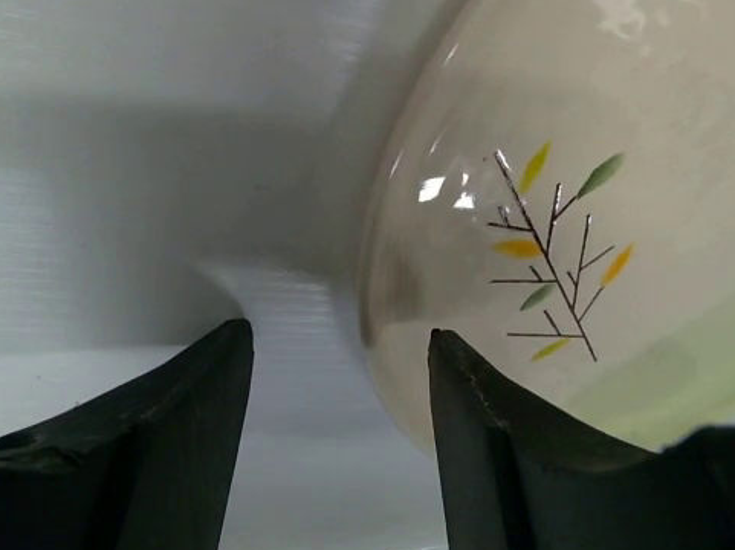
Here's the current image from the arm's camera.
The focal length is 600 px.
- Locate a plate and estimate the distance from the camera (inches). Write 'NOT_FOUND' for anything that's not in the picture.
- (619, 203), 6.2 inches
